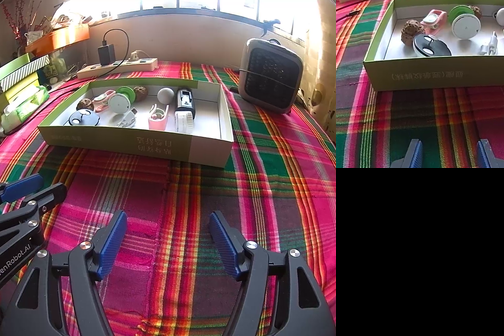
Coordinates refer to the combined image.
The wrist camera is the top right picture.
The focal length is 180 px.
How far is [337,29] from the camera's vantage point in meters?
0.275

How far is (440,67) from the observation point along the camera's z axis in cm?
14.1

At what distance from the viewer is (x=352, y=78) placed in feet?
0.611

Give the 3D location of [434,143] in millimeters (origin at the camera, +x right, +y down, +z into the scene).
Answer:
(10, 43, 126)

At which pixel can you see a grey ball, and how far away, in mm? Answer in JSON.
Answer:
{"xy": [503, 15], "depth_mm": 213}

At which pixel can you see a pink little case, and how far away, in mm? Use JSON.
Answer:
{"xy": [434, 21], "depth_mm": 206}

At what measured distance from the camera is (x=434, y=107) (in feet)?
0.484

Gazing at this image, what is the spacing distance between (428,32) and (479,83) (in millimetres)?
96

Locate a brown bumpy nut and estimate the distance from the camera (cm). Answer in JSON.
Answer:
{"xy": [412, 31], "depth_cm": 18.8}

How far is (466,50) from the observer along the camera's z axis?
19.3 cm

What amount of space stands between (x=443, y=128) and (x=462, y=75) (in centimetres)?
4.6

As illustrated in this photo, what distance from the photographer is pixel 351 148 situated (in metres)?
0.131

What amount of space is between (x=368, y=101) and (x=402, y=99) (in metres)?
0.032

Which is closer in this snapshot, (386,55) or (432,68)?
(432,68)

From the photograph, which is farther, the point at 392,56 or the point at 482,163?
the point at 392,56

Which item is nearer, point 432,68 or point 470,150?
point 470,150

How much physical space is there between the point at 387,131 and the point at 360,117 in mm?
29

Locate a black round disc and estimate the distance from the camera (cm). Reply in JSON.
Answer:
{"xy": [431, 46], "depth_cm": 17.4}

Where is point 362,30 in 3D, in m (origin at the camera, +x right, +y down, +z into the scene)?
(-0.087, -0.079, 0.256)

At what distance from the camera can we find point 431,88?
15.9 cm

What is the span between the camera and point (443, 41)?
21.0cm
